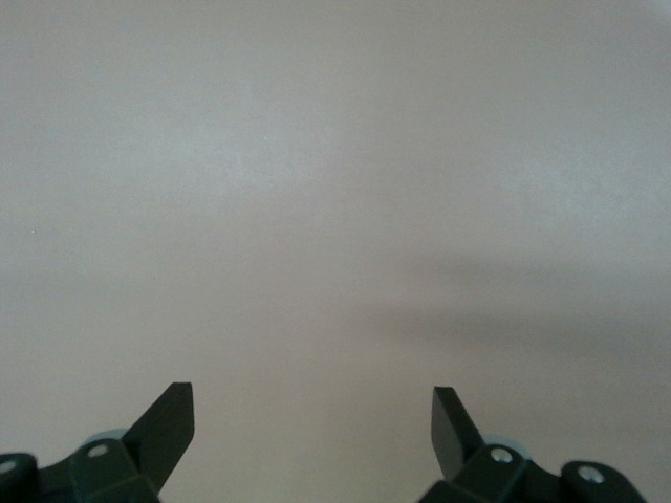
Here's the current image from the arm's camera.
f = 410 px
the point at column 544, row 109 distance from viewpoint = 565 millimeters
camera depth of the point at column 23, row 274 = 624 millimeters
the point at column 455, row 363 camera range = 614 millimeters
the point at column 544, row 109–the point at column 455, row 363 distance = 387 millimeters
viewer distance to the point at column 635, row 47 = 548 millimeters
